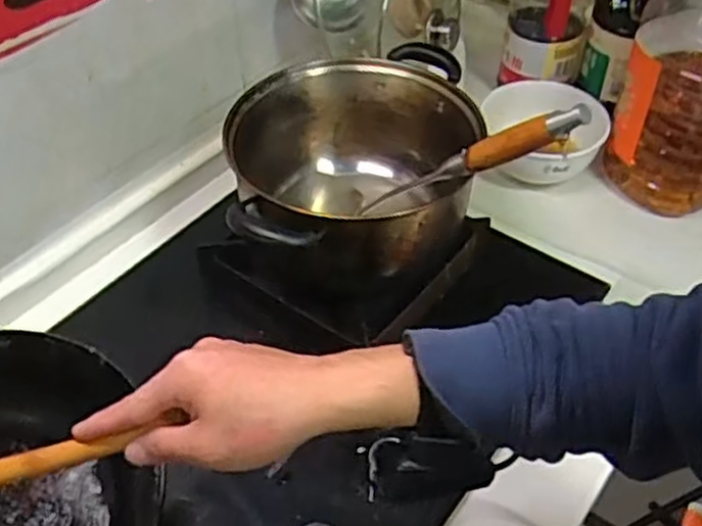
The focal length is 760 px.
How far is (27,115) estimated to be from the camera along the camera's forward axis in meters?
0.73

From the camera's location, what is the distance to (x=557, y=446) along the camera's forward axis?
47.3 cm

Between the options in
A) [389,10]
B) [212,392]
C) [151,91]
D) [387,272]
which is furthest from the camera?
[389,10]

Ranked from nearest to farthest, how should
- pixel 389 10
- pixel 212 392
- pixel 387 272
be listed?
pixel 212 392 < pixel 387 272 < pixel 389 10

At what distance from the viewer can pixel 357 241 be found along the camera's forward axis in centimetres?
68.0

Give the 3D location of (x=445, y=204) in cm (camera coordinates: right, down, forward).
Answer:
(8.4, -5.2, 67.8)

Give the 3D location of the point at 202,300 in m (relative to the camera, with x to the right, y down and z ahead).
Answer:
(-0.165, 0.042, 0.852)

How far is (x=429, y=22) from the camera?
94.7 cm

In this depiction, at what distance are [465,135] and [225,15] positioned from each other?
1.045 feet

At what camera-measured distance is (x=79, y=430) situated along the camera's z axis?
486 millimetres

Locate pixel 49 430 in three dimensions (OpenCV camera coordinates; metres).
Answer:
(-0.238, 0.133, 0.605)

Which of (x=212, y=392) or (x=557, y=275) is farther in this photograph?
(x=557, y=275)

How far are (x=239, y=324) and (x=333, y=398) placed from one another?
417 millimetres

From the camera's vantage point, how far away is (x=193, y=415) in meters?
0.45

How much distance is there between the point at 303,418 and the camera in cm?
43.8

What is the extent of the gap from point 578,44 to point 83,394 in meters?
0.76

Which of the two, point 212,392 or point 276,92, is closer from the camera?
point 212,392

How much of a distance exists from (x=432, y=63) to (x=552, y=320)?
1.423 feet

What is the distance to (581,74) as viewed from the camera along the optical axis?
103.5 cm

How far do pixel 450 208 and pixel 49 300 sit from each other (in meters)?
0.47

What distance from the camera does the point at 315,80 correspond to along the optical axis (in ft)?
2.65

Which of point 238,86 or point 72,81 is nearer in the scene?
point 72,81

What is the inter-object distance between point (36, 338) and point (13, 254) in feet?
0.69
